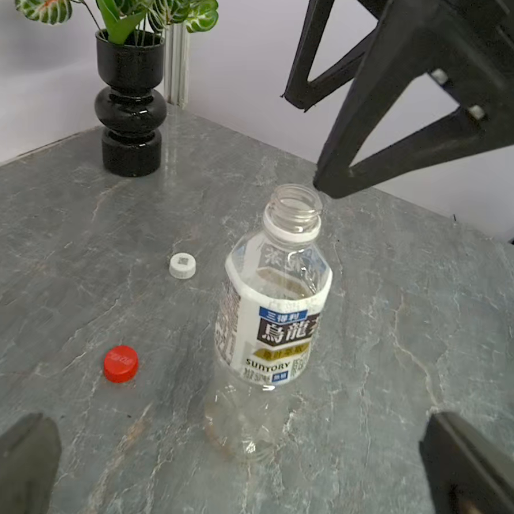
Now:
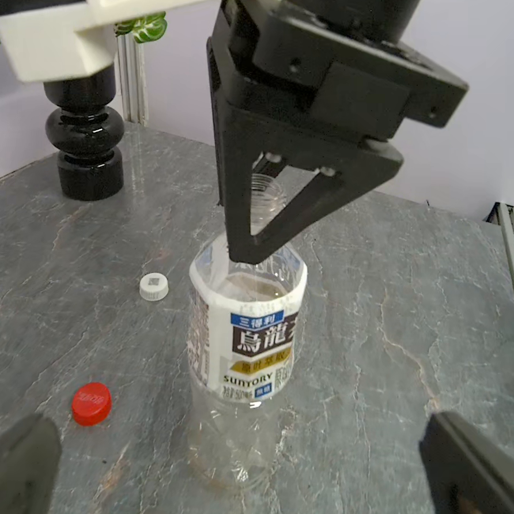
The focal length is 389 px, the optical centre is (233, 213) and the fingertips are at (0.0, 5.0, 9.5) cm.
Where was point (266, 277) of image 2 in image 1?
[293, 275]
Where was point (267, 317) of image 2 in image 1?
[292, 314]
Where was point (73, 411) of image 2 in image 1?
[104, 368]
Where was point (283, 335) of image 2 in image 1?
[304, 331]
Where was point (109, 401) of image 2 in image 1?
[136, 364]
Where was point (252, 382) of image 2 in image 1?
[271, 368]
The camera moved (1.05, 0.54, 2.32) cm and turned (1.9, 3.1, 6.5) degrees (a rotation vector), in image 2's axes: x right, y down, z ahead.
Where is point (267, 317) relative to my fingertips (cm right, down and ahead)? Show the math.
In image 1: (292, 314)
Lens distortion: small
Without the rotation = (292, 314) rotated by (-1.9, -3.1, -6.5) degrees = (283, 321)
Parallax in x = 283 - 267 = 16 px
Pixels from centre = 283 - 233 = 50 px
Depth = (focal length * move right - pixels from centre * move ahead) / parallax = (389 * 1.05 - 50 * 2.32) / 16 = (408.45 - 116) / 16 = 292.45 / 16 = 18.3 cm
Right of the camera: about 1.6 cm
Down from the camera: about 4.5 cm
Offset = (right, down, depth) - fingertips = (1.6, 4.5, 18.3) - (0.0, 5.0, 9.5) = (1.6, -0.5, 8.8) cm
Is that point where the fingertips would close? no
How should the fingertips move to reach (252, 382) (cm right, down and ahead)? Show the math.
In image 1: (271, 368)
Lens distortion: small, but non-square pixels can throw off triangulation
Depth: about 20.8 cm
Right of the camera: about 1.0 cm
Down from the camera: about 8.5 cm
Offset = (right, down, depth) - fingertips = (1.0, 8.5, 20.8) - (0.0, 5.0, 9.5) = (1.0, 3.5, 11.3) cm
Is that point where the fingertips would close? no
